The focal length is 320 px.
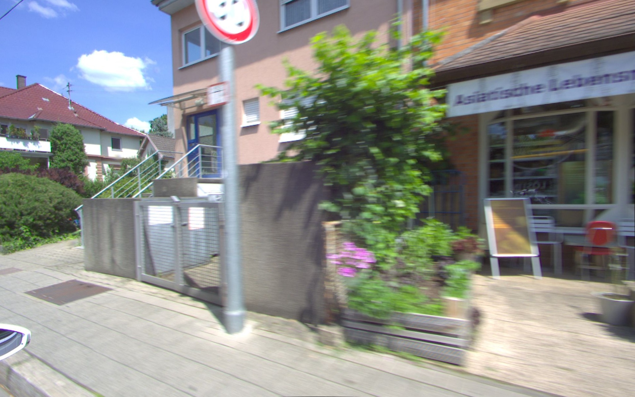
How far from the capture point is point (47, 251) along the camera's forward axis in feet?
25.5

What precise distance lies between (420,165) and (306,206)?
278 centimetres

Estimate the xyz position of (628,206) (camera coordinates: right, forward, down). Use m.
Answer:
(4.89, 5.12, 0.02)

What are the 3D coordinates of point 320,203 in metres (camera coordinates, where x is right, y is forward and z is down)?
(0.03, 3.25, -0.01)

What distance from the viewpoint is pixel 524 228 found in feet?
16.2

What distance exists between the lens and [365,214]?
150 inches

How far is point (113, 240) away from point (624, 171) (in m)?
8.38

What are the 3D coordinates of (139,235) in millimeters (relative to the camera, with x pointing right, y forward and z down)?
(-2759, 5012, 457)

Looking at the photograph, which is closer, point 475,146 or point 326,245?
point 326,245

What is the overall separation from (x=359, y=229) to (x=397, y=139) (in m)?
1.26

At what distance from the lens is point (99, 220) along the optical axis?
5590 mm

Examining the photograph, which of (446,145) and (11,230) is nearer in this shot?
(446,145)

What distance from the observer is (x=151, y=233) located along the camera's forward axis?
16.9 ft

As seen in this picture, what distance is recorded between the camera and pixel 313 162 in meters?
3.28

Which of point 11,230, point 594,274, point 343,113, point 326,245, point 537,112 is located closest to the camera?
point 326,245

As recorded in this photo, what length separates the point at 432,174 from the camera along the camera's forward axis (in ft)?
19.2

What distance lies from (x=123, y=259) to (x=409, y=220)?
4.84 meters

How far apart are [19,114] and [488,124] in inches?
1318

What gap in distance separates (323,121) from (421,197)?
3266 mm

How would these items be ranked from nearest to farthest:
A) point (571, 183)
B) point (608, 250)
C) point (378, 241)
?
1. point (378, 241)
2. point (608, 250)
3. point (571, 183)

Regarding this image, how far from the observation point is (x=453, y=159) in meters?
6.42

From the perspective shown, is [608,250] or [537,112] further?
[537,112]

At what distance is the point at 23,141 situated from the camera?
78.6 feet
